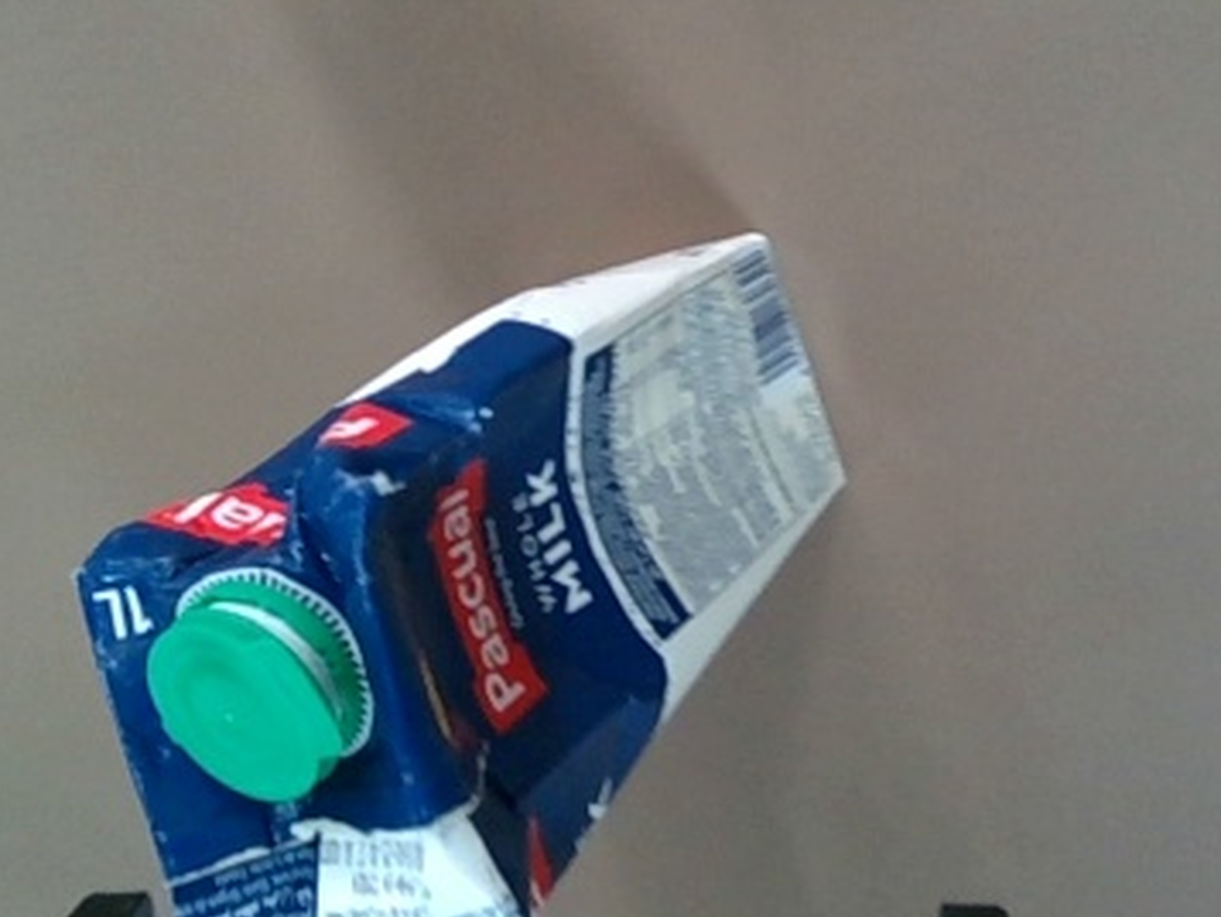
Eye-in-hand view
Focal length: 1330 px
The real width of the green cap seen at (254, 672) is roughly 3.1 cm.
